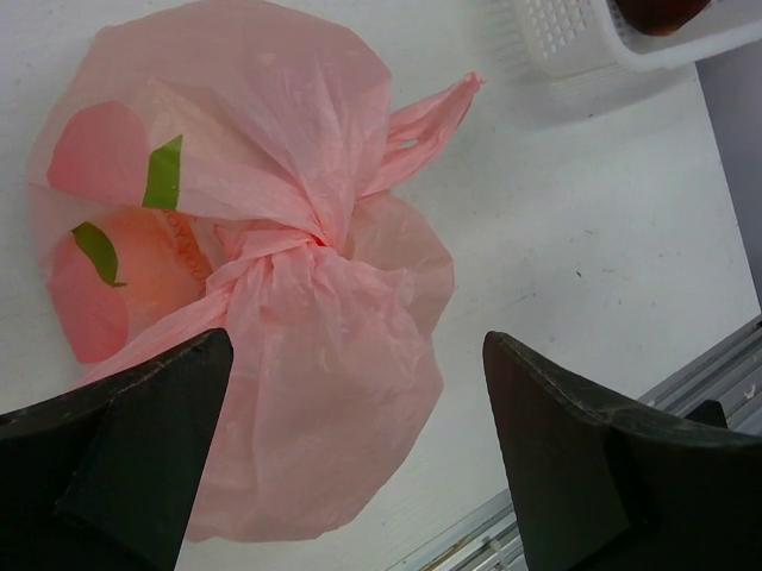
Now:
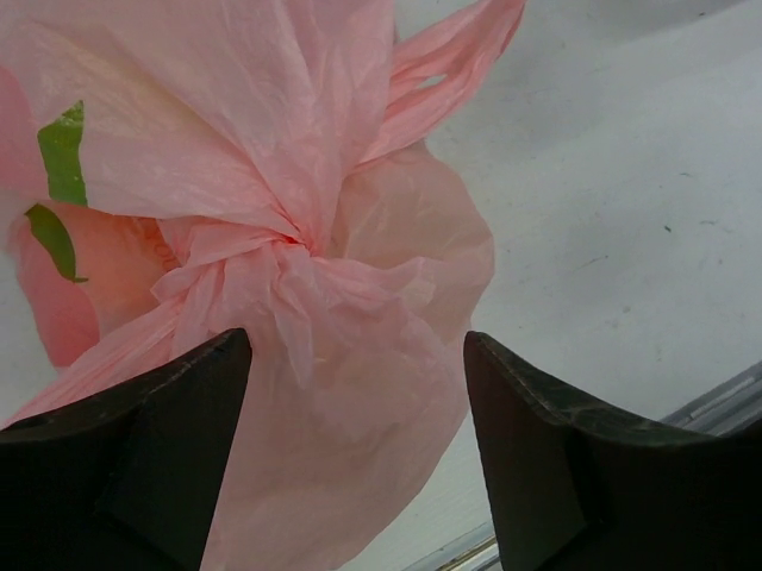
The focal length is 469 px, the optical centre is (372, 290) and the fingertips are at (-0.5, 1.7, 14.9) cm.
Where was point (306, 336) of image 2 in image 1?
[336, 310]
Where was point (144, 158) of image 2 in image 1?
[227, 176]
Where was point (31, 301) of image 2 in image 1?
[58, 308]
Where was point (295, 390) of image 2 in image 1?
[328, 352]
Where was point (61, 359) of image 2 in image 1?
[87, 357]
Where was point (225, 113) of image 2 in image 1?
[288, 149]
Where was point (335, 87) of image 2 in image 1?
[353, 139]
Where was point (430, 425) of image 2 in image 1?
[414, 397]
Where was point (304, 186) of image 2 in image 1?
[333, 204]
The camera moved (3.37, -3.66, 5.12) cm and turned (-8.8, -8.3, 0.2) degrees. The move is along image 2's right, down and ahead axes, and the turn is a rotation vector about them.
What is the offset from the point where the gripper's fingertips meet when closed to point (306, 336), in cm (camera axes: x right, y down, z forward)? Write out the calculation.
Match in image 1: (336, 310)
Lens distortion: small
With the camera's turn undone = (336, 310) rotated by (8.8, 8.3, -0.2) degrees = (404, 238)
Parallax in x = 404 - 306 = 98 px
Pixels from centre = 404 - 372 = 32 px
Depth = (focal length · move right - pixels from centre · move ahead) / parallax = (469 · 3.37 - 32 · 5.12) / 98 = (1580.53 - 163.84) / 98 = 1416.69 / 98 = 14.5 cm
Right of the camera = (x - centre x) · depth / focal length = (306 - 372) · 14.5 / 469 = -2.0 cm
Down from the camera = (y - centre y) · depth / focal length = (336 - 290) · 14.5 / 469 = 1.4 cm
Offset = (right, down, depth) - fingertips = (-2.0, 1.4, 14.5) - (-0.5, 1.7, 14.9) = (-1.5, -0.3, -0.4) cm
Would the fingertips close on that exact spot? yes
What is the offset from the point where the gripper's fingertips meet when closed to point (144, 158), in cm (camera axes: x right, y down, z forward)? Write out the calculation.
Match in image 1: (227, 176)
Lens distortion: small
With the camera's turn undone = (227, 176) rotated by (8.8, 8.3, -0.2) degrees = (293, 102)
Parallax in x = 293 - 144 = 149 px
Pixels from centre = 293 - 372 = -79 px
Depth = (focal length · move right - pixels from centre · move ahead) / parallax = (469 · 3.37 - (-79) · 5.12) / 149 = (1580.53 - (-404.48)) / 149 = 1985.01 / 149 = 13.3 cm
Right of the camera = (x - centre x) · depth / focal length = (144 - 372) · 13.3 / 469 = -6.5 cm
Down from the camera = (y - centre y) · depth / focal length = (158 - 290) · 13.3 / 469 = -3.7 cm
Offset = (right, down, depth) - fingertips = (-6.5, -3.7, 13.3) - (-0.5, 1.7, 14.9) = (-6.0, -5.4, -1.6) cm
Would the fingertips close on that exact spot? no
